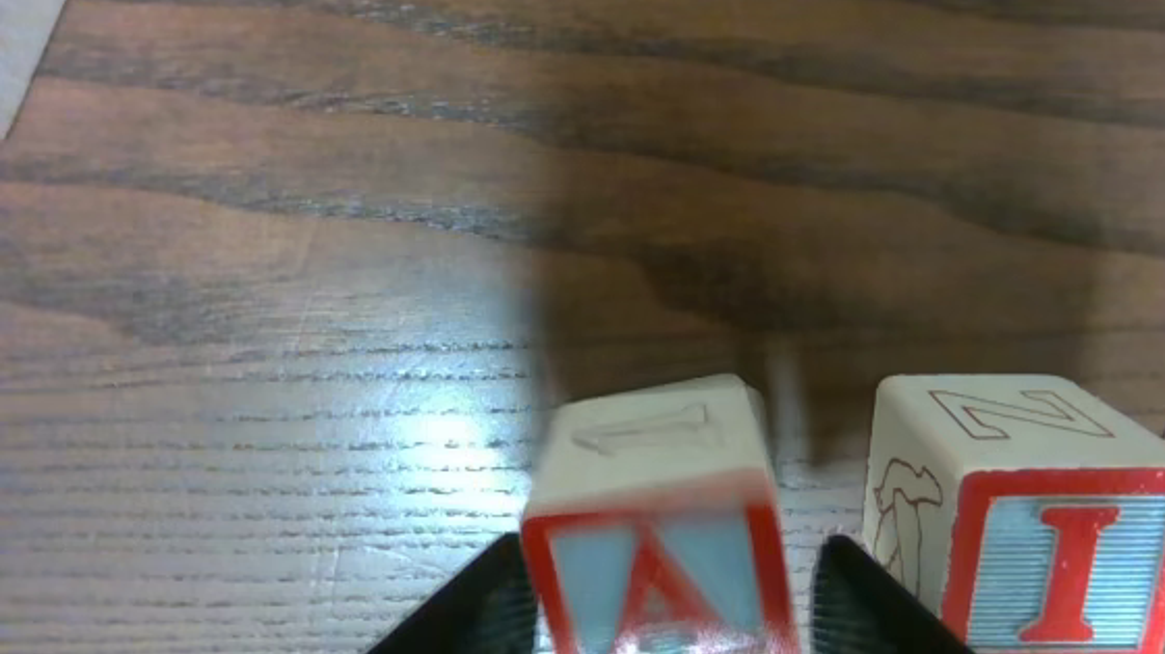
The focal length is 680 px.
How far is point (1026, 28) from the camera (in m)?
0.09
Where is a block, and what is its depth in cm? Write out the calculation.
Pixel: (653, 513)
Endpoints: (530, 565), (779, 529)
Apparent span = sqrt((779 - 530)^2 + (565 - 529)^2) = 252 px
Real span: about 2.8 cm
Distance from the camera = focal length * real span / apparent span = 680 * 2.8 / 252 = 7.6 cm
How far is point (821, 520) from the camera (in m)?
0.11
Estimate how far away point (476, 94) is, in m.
0.09
